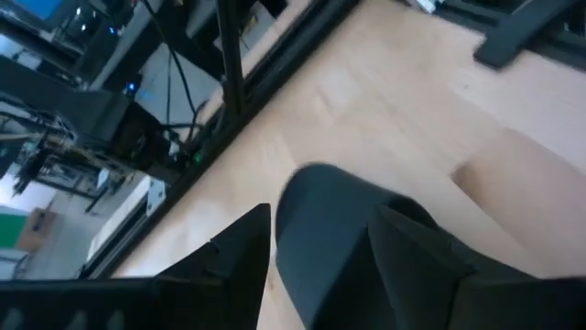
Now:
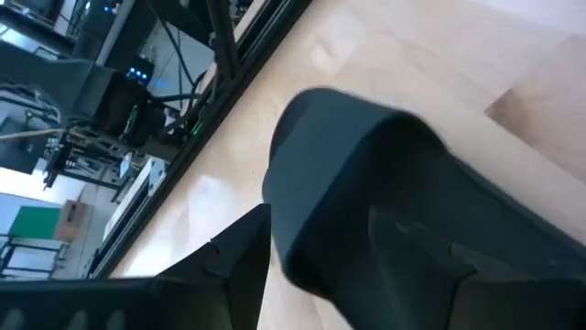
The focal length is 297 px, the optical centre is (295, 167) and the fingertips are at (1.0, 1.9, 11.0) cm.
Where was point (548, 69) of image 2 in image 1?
[493, 150]
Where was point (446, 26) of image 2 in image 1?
[423, 100]
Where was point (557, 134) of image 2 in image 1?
[498, 202]
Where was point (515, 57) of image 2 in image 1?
[472, 136]
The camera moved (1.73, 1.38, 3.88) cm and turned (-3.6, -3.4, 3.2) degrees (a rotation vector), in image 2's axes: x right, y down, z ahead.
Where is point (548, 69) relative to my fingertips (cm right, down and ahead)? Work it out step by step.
Same point in image 1: (493, 150)
Lens distortion: small
Corrected for the turn = (493, 150) rotated by (3.6, 3.4, -3.2) degrees = (519, 118)
Disparity in y = 118 - 69 = 49 px
Pixels from centre = 118 - 167 = -49 px
Depth = (focal length × move down - pixels from centre × move ahead) / disparity = (297 × 1.38 - (-49) × 3.88) / 49 = (409.86 - (-190.12)) / 49 = 599.98 / 49 = 12.2 cm
Right of the camera = (x - centre x) × depth / focal length = (548 - 295) × 12.2 / 297 = 10.4 cm
Down from the camera = (y - centre y) × depth / focal length = (69 - 167) × 12.2 / 297 = -4.0 cm
From the fingertips = (right, down, depth) - fingertips = (10.4, -4.0, 12.2) - (1.0, 1.9, 11.0) = (9.4, -5.9, 1.2) cm
Between the fingers? no
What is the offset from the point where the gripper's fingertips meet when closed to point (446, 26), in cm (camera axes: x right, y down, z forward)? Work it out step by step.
Same point in image 1: (423, 100)
Lens distortion: small
Corrected for the turn = (423, 100) rotated by (3.6, 3.4, -3.2) degrees = (442, 70)
Disparity in y = 70 - 26 = 44 px
Pixels from centre = 70 - 167 = -97 px
Depth = (focal length × move down - pixels from centre × move ahead) / disparity = (297 × 1.38 - (-97) × 3.88) / 44 = (409.86 - (-376.36)) / 44 = 786.22 / 44 = 17.9 cm
Right of the camera = (x - centre x) × depth / focal length = (446 - 295) × 17.9 / 297 = 9.1 cm
Down from the camera = (y - centre y) × depth / focal length = (26 - 167) × 17.9 / 297 = -8.5 cm
From the fingertips = (right, down, depth) - fingertips = (9.1, -8.5, 17.9) - (1.0, 1.9, 11.0) = (8.1, -10.4, 6.9) cm
Between the fingers? no
